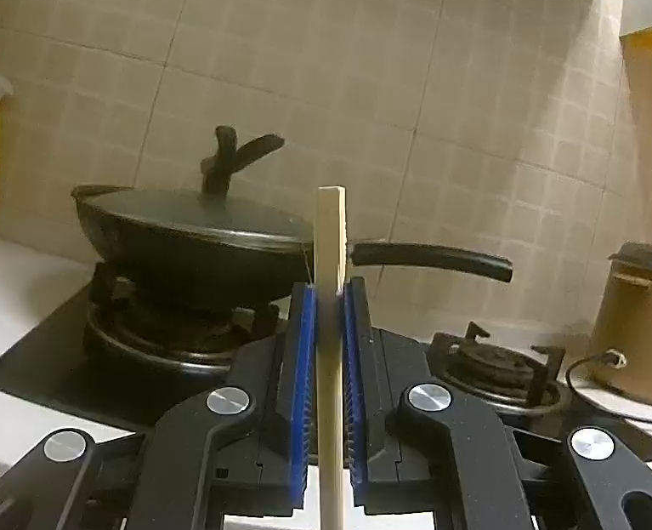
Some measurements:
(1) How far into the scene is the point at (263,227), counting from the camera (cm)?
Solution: Depth: 50.2 centimeters.
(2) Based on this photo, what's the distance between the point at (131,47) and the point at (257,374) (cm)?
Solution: Somewhere around 83.4 centimeters.
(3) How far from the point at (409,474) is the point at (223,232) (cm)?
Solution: Somewhere around 40.4 centimeters.
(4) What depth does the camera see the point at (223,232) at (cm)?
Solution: The camera is 46.2 centimeters from the point at (223,232).
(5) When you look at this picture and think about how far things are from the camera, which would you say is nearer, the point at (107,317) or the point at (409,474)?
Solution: The point at (409,474) is nearer.
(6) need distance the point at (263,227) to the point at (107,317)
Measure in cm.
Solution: About 22.1 centimeters.
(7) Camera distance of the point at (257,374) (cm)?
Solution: Around 9.6 centimeters.
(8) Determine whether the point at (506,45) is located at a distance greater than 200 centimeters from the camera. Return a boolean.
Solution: False
